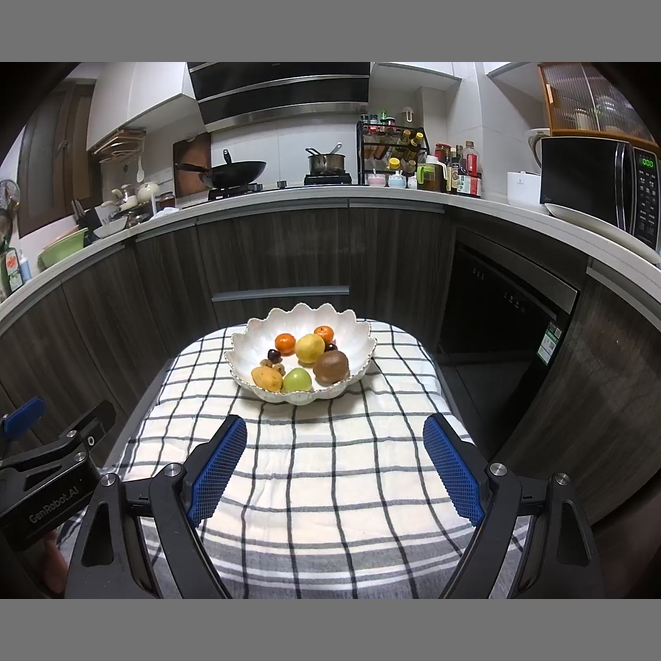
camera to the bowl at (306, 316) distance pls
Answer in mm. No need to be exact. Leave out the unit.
590
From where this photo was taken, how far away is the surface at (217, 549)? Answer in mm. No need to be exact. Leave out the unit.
214
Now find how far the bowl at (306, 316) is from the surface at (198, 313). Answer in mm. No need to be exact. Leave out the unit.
718
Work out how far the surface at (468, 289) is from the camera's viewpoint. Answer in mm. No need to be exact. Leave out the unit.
771
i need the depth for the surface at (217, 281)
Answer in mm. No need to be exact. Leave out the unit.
963
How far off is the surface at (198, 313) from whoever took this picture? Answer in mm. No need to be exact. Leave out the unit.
1041
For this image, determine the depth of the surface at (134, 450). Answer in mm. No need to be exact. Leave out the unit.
321
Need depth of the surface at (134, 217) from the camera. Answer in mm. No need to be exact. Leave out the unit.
1003
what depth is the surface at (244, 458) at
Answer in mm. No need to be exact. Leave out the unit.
339
